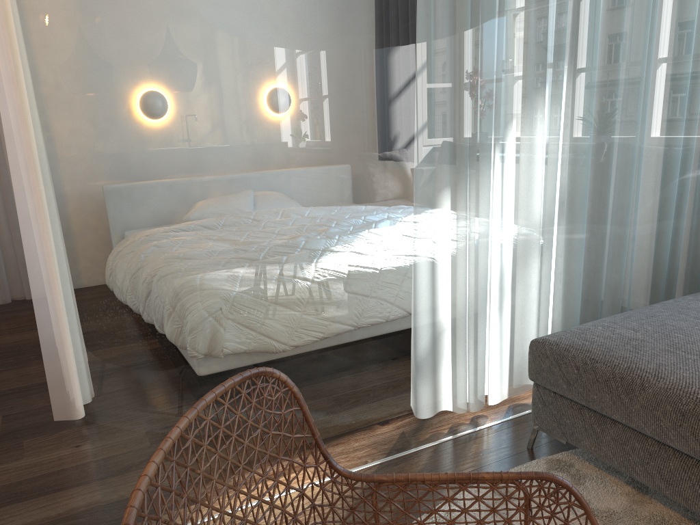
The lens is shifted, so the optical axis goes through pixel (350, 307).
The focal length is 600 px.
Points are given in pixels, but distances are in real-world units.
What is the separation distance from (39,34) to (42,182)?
314mm

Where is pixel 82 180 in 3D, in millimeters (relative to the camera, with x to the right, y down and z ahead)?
(-622, -295, 1404)

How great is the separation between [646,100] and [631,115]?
0.28ft

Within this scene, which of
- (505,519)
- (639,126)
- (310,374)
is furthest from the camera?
(639,126)

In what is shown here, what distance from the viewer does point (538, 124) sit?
1.99 metres

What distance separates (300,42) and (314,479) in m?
1.28

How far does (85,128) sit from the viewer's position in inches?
54.3

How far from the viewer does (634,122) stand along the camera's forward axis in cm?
219

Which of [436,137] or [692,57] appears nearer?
[436,137]

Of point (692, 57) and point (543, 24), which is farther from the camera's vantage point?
point (692, 57)

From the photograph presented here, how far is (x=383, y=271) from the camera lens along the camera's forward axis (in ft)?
6.06

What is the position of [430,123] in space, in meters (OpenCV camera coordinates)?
(0.24, -0.55, 1.80)

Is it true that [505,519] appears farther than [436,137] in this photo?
No

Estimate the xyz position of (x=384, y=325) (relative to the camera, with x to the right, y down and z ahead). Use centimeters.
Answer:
(11, 6, 190)

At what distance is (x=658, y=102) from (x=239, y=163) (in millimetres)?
1611

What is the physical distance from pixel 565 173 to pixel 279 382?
147 cm

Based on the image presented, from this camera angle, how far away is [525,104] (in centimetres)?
194

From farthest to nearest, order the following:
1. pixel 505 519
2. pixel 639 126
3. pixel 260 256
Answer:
pixel 639 126
pixel 260 256
pixel 505 519

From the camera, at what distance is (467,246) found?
6.48 ft

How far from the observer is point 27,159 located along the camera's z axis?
2.05 meters

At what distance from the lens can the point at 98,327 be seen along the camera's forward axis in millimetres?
1499

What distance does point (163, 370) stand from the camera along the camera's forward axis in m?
1.60

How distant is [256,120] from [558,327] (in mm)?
1359
